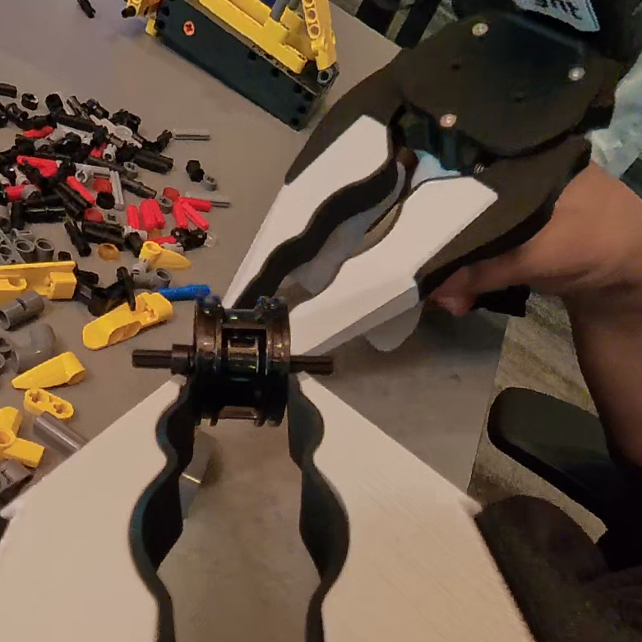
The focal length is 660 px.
Prompt: Depth of pixel (x=115, y=555) from the viewer, in mm?
Response: 80 mm

Prompt: What distance separates pixel (x=357, y=156) from the camera, in mm?
Response: 271 mm

Prompt: Please report the distance between the lens and pixel (x=186, y=522). I need it in mm.
Response: 192 mm

